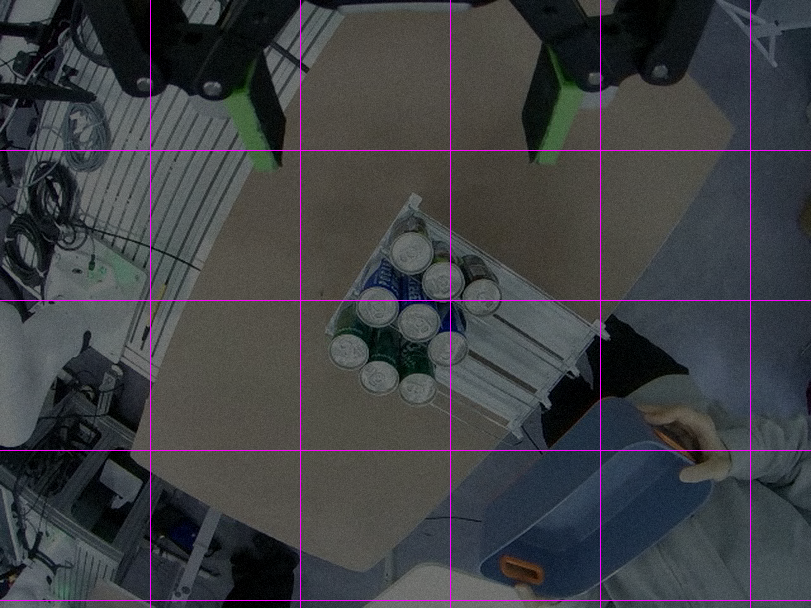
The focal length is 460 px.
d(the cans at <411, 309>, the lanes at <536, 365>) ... 29cm
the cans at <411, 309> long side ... 7cm
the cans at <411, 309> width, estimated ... 5cm
